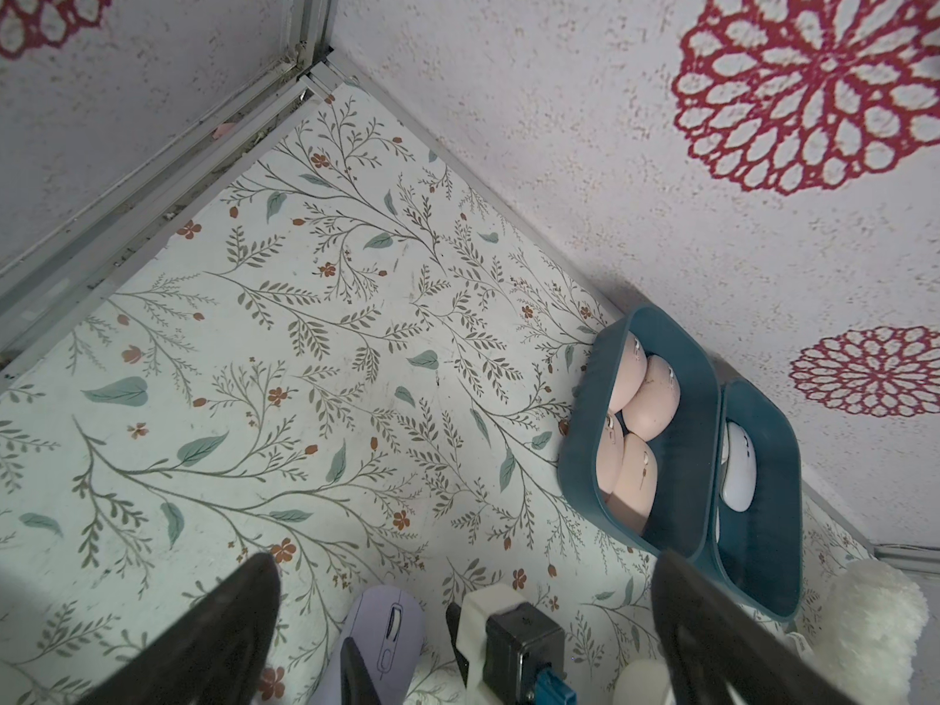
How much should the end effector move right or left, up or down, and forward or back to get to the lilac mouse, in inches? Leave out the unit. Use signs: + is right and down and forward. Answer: [-2.4, 7.7, 4.0]
